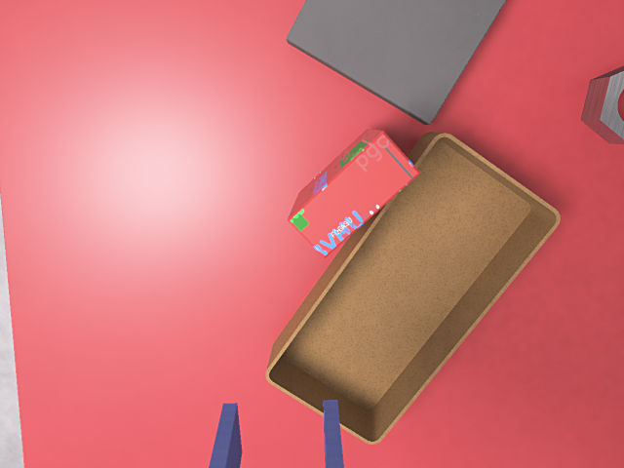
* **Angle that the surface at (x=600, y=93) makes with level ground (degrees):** 90
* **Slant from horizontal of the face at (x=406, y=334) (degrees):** 0
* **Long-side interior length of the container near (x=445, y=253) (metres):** 0.14
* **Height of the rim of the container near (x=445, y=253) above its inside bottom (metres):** 0.03
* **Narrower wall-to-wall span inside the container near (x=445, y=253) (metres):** 0.07
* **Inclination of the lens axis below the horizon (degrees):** 77
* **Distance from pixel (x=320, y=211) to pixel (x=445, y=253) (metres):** 0.10
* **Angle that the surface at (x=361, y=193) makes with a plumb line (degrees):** 90
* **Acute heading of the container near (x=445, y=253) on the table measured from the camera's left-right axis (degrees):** 56
